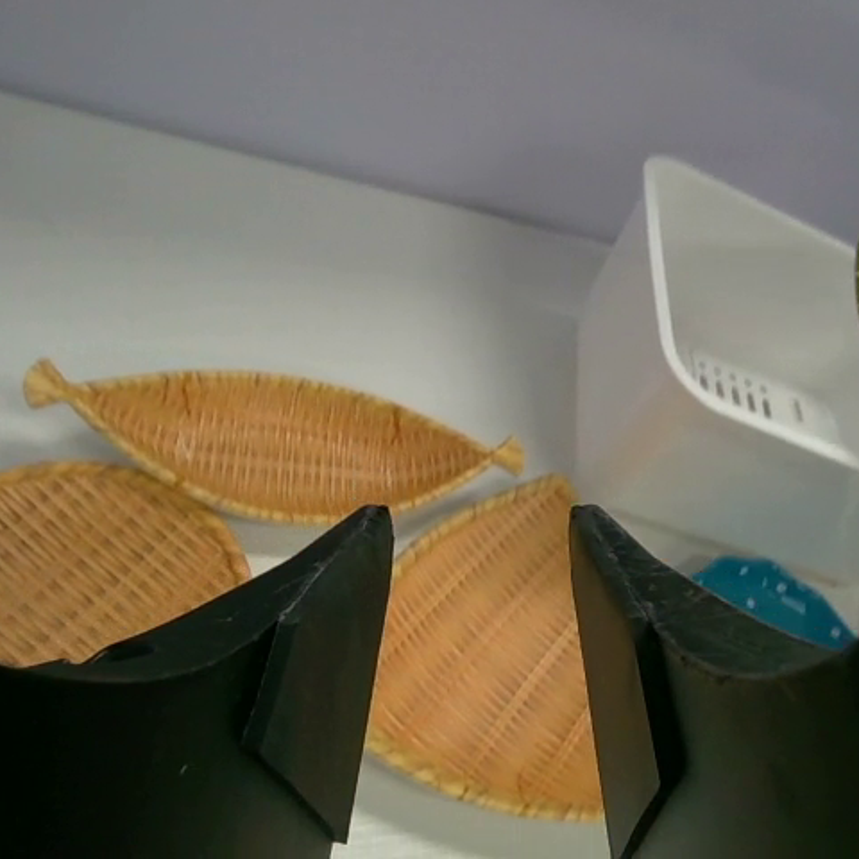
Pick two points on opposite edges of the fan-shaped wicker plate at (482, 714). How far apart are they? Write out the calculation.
True size ≈ 17.2 cm
Opposite edges: (461, 513), (488, 805)
Size in the image = sqrt((488 - 461)^2 + (805 - 513)^2) = 293 px
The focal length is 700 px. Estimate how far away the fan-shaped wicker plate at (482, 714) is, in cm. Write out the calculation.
Depth = focal length * true size / size in the image = 700 * 17.2 / 293 = 41.1 cm
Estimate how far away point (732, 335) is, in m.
0.687
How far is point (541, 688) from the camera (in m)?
0.431
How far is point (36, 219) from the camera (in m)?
0.486
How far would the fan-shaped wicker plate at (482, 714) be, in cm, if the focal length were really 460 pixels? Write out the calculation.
Depth = focal length * true size / size in the image = 460 * 17.2 / 293 = 27.0 cm
